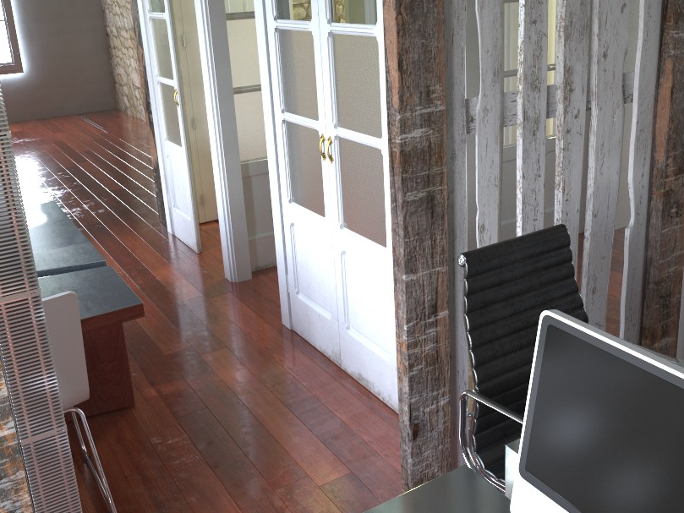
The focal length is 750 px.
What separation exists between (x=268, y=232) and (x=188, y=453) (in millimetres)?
1993

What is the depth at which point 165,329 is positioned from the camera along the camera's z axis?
4.15 meters

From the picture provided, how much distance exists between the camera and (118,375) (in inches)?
133

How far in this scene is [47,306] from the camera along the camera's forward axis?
7.55ft

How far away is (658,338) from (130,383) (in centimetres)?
232

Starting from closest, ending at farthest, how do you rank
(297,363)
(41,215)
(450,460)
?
(450,460), (297,363), (41,215)

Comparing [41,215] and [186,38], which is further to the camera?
[186,38]

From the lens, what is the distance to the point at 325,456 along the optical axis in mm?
3004

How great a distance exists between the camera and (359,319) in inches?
133

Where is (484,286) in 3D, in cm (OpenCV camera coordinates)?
(41, 9, 217)

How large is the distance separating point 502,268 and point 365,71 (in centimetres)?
106

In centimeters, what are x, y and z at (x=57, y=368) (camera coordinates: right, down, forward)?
(-90, 35, 243)

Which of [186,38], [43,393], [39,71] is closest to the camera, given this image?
[43,393]

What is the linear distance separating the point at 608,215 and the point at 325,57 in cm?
131

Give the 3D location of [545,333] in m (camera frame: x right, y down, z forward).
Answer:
(0.36, 0.14, 1.34)

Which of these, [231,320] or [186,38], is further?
[186,38]

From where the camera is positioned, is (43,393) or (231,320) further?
(231,320)

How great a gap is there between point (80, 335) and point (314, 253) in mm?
1404

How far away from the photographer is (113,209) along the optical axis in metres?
6.35

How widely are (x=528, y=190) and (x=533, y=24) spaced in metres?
0.58

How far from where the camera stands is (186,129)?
4.93 metres

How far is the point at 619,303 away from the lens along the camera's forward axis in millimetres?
4097

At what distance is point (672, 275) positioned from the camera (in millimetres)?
3169
